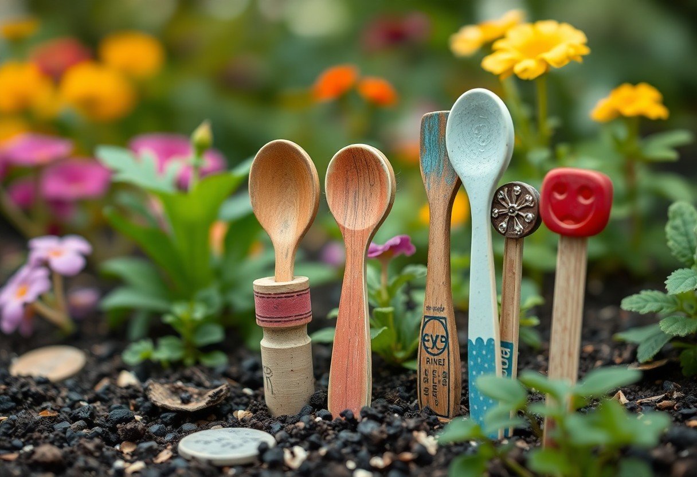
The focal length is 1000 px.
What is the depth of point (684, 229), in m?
0.540
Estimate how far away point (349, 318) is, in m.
0.507
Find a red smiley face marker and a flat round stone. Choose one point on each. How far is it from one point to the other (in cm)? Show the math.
Red smiley face marker: pixel (576, 202), depth ≈ 44.7 cm
Flat round stone: pixel (224, 445), depth ≈ 48.5 cm
Gap across the image ≈ 19.9 cm
Depth gap = 48.5 - 44.7 = 3.8 cm
Straight-line distance = √(gap across the image² + depth gap²) = √(19.9² + 3.8²) = 20.3 cm
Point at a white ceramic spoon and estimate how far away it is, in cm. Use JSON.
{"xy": [479, 180], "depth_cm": 48.0}
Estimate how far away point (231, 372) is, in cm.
61.9
